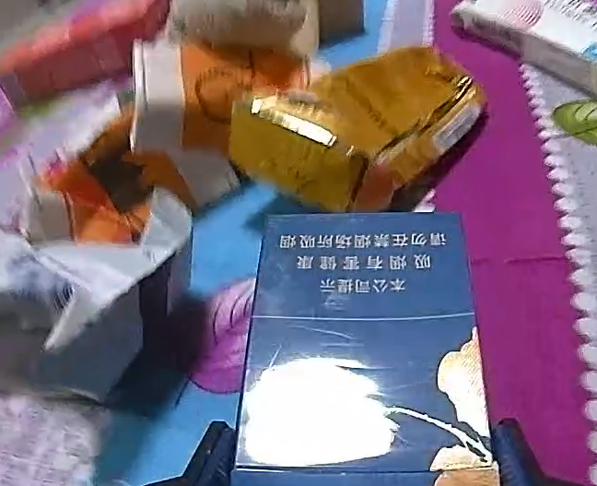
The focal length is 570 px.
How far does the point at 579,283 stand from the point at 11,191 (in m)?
0.31

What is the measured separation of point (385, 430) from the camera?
4.63 inches

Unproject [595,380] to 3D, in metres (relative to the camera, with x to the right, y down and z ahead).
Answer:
(0.083, 0.038, 0.140)

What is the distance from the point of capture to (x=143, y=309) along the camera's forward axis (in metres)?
0.16

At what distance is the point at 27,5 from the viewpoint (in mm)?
1830

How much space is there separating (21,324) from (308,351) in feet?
0.29

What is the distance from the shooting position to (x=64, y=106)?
1.274ft

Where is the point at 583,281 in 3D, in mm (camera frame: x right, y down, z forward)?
(92, 12, 166)

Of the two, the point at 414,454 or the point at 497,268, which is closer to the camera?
the point at 414,454

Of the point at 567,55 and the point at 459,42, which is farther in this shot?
the point at 459,42

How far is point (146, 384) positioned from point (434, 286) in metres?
0.10

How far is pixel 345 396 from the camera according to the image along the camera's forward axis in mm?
125

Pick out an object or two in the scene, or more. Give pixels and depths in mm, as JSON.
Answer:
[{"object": "dark blue cigarette box", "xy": [364, 388], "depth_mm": 127}, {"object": "gold foil wrapper", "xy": [364, 129], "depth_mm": 194}, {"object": "orange-and-white box", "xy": [189, 101], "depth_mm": 207}, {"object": "white carton", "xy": [576, 36], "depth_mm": 249}]

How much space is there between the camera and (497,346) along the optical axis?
15.8cm

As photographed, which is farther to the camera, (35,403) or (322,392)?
(35,403)

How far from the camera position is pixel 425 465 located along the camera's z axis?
0.358 ft

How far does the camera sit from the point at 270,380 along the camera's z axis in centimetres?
13.1

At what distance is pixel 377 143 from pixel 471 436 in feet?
0.36
